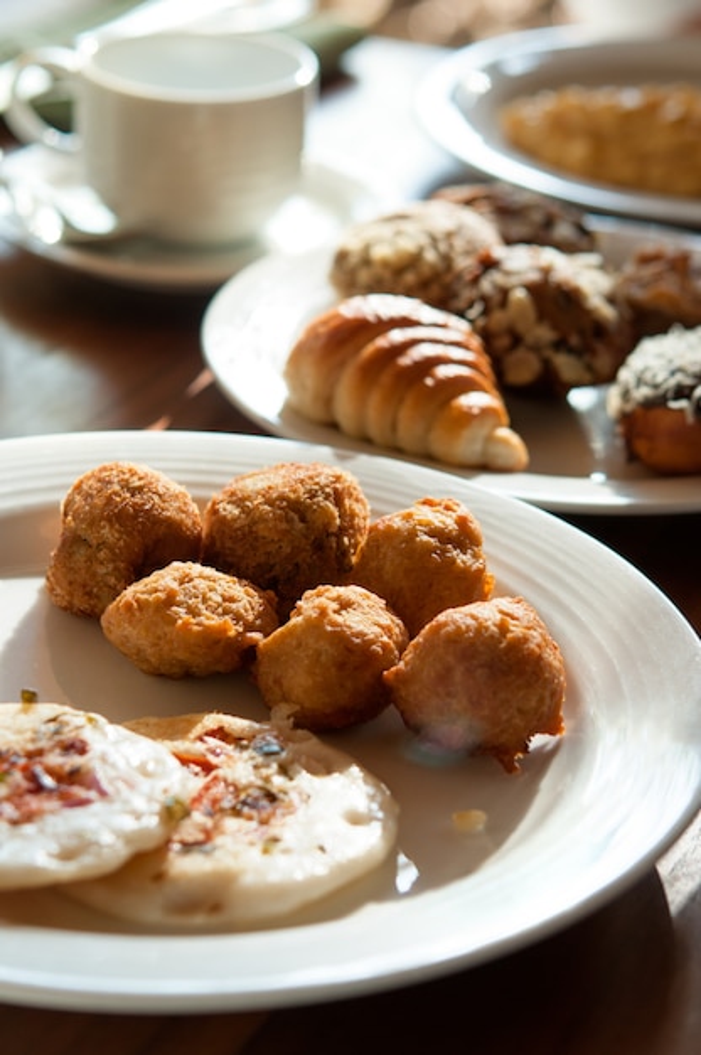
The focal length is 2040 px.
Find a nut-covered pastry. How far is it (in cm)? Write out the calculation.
Pixel: (545, 315)
Endpoints: (462, 273), (624, 356)
Apparent size = sqrt((624 - 462)^2 + (356 - 273)^2) = 182 px
Real size: about 6.7 cm
Depth = focal length * real size / apparent size = 2040 * 6.7 / 182 = 75.1 cm
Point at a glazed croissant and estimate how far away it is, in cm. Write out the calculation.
Pixel: (403, 381)
Endpoints: (300, 336), (524, 445)
Apparent size = sqrt((524 - 300)^2 + (445 - 336)^2) = 249 px
Real size: about 8.5 cm
Depth = focal length * real size / apparent size = 2040 * 8.5 / 249 = 69.6 cm
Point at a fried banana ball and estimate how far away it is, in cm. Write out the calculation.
Pixel: (482, 681)
Endpoints: (391, 696), (563, 666)
Apparent size = sqrt((563 - 391)^2 + (696 - 666)^2) = 175 px
Real size: about 4.6 cm
Depth = focal length * real size / apparent size = 2040 * 4.6 / 175 = 53.6 cm
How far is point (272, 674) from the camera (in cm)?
55.8
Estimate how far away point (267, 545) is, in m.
0.595
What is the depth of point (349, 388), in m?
0.694
